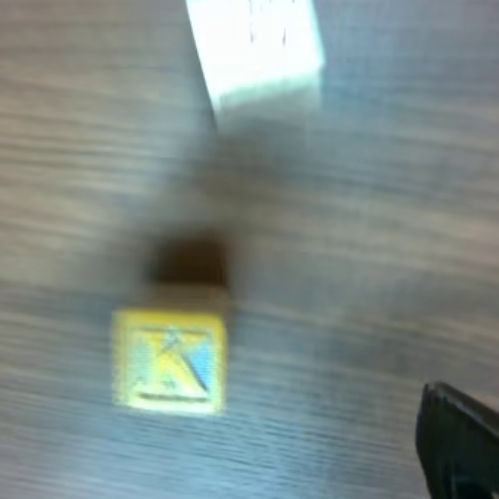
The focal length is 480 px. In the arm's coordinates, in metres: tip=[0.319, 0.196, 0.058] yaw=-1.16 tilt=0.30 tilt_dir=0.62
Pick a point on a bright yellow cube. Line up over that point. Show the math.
Bright yellow cube: at (168, 342)
Going straight down, the gripper lands at: (210, 340)
Gap right in the picture ≈ -0.012 m
Gap up in the picture ≈ 0.000 m
Picture right, in the arm's axes = (cos(yaw), sin(yaw)) = (cos(-1.16), sin(-1.16)) = (0.399, -0.917)
Picture up, in the arm's axes = (-sin(yaw), cos(yaw)) = (0.917, 0.399)
Move = gap right · picture right + gap up · picture up = -0.012 · (0.399, -0.917) + 0.000 · (0.917, 0.399) = (-0.005, 0.011) m
Target = tip + move = (0.319, 0.196) + (-0.005, 0.011) = (0.314, 0.207) m
Length of the move = √((-0.005)² + 0.011²) = 0.012 m
Lined up already (within 0.02 m)? 0.012 < 0.02, so yes
